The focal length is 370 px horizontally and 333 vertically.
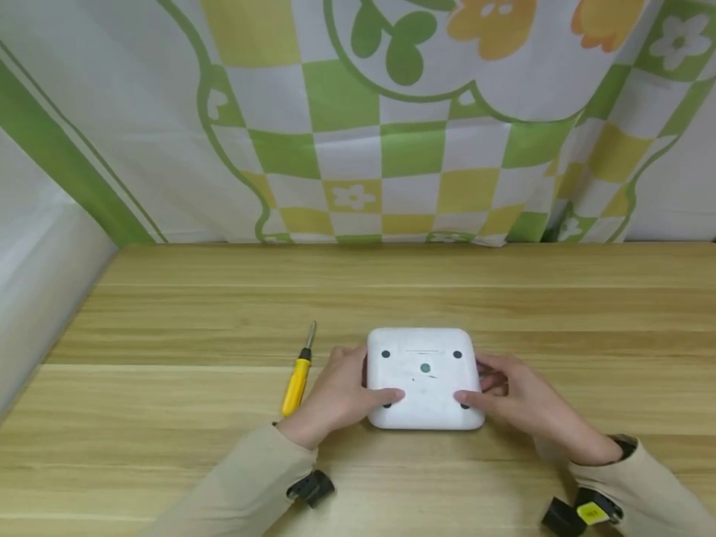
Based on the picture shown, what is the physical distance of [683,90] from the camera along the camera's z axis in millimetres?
386

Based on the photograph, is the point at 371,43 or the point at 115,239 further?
the point at 115,239

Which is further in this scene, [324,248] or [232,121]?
[324,248]

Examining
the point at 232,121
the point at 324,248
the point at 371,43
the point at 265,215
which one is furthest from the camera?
the point at 324,248

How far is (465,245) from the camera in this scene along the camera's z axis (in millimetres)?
609

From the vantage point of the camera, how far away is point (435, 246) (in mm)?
607

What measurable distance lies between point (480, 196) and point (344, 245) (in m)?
0.239

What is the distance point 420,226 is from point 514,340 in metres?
0.212

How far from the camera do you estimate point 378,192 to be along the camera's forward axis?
18.13 inches

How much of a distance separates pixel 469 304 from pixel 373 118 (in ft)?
0.989

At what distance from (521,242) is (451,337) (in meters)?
0.273

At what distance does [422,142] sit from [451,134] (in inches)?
1.32

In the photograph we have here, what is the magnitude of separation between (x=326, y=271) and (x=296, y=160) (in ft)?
0.684

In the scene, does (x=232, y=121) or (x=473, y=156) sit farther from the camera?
(x=473, y=156)

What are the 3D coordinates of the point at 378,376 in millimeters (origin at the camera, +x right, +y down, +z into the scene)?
(24, 137, 421)

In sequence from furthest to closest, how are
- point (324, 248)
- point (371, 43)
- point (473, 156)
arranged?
point (324, 248) → point (473, 156) → point (371, 43)

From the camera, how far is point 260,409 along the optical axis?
419mm

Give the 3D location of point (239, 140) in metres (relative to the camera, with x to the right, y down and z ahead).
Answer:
(-0.131, -0.158, 0.408)

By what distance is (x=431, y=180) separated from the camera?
1.486 feet

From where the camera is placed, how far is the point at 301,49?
0.328 metres

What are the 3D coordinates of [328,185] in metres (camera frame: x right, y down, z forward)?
(-0.036, -0.114, 0.451)

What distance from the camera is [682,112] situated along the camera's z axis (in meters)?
0.407

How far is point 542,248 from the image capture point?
23.62 inches
